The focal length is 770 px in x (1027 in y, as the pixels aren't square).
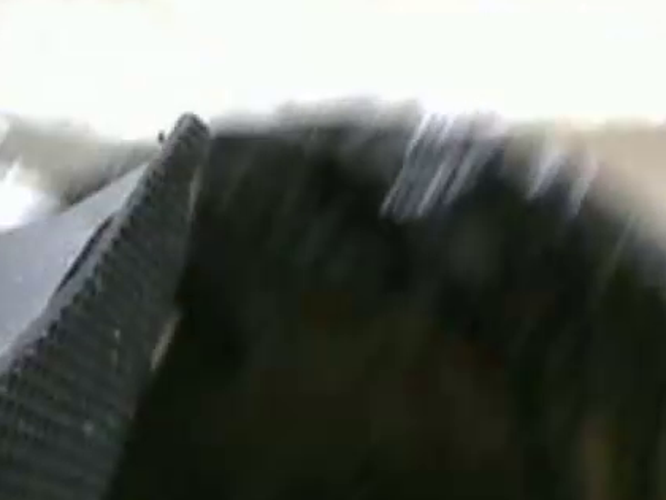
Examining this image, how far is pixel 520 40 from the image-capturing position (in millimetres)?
290

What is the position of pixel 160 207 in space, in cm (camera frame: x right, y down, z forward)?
(-2.3, -0.5, 11.1)

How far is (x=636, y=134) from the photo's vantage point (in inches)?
11.27

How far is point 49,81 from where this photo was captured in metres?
0.32

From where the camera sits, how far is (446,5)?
293mm

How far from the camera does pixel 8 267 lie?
0.316 feet

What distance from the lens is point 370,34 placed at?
29.9 cm

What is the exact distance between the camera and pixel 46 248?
0.323ft

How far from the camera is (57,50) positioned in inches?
12.35

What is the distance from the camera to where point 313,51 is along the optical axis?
0.988ft
